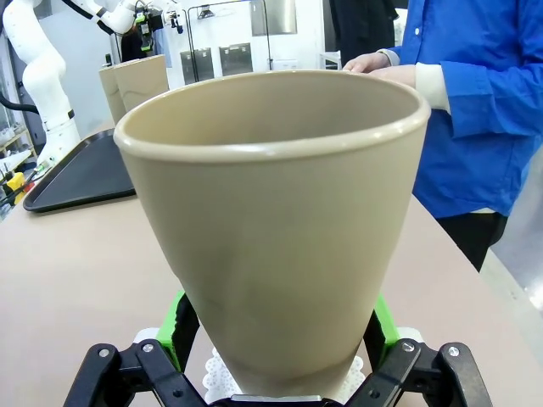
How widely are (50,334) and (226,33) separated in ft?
13.43

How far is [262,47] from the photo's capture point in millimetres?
3661

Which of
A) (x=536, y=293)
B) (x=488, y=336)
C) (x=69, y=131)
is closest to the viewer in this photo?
(x=488, y=336)

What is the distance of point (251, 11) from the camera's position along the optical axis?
3366 millimetres

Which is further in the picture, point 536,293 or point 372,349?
point 536,293

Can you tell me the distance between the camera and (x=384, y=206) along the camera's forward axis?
0.06 m

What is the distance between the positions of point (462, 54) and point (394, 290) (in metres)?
0.41

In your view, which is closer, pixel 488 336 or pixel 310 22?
pixel 488 336

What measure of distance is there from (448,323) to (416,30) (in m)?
0.51

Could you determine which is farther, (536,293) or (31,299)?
(536,293)

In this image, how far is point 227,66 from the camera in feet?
12.25

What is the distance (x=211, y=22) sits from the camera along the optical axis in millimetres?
3352

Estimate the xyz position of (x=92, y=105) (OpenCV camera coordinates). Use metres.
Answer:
(-2.543, -1.476, 3.573)

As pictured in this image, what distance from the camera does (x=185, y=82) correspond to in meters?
3.69

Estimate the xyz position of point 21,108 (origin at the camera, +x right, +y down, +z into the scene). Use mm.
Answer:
(-817, -333, 703)

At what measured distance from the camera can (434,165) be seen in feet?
1.58

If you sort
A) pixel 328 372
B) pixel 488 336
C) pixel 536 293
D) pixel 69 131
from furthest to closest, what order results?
pixel 536 293 → pixel 69 131 → pixel 488 336 → pixel 328 372

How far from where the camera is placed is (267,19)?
11.341 ft

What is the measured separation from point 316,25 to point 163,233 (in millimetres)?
4367

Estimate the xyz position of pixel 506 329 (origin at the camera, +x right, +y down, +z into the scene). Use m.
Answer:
(0.164, 0.084, 0.165)

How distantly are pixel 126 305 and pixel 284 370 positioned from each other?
17.5 cm

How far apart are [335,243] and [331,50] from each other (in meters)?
4.45

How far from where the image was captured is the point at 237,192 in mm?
56
